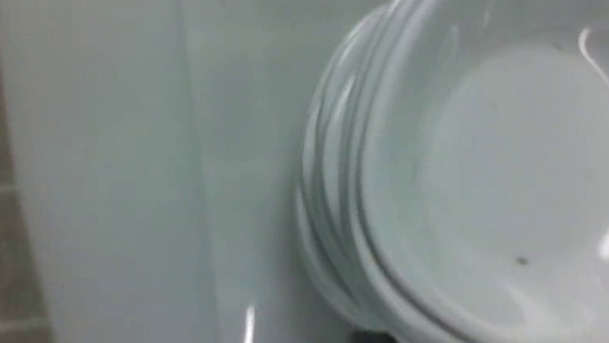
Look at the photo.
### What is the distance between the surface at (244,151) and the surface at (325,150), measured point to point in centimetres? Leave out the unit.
5.7

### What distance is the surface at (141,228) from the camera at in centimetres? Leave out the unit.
24.2

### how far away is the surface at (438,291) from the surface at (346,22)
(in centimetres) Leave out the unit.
11.6

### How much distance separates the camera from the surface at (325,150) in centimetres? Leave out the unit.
20.4

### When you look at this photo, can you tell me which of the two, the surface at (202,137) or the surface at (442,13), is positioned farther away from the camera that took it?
surface at (202,137)

